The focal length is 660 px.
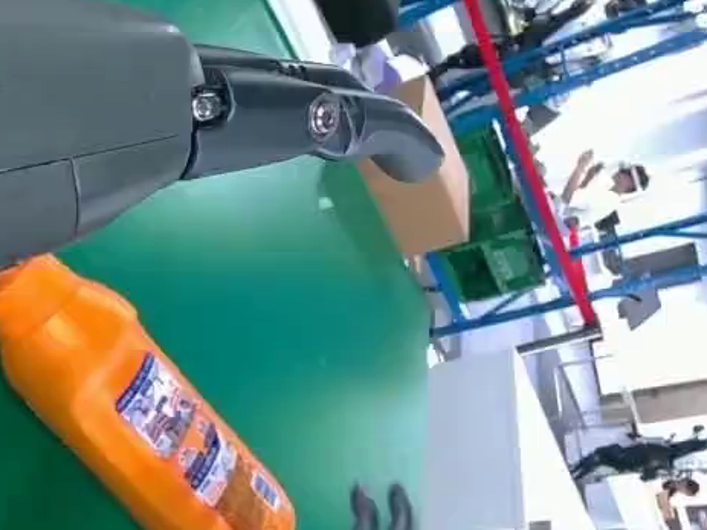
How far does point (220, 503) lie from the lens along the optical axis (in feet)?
1.298

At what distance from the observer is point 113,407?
1.139 ft

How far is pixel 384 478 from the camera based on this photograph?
78.0 centimetres

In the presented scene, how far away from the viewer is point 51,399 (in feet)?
1.102
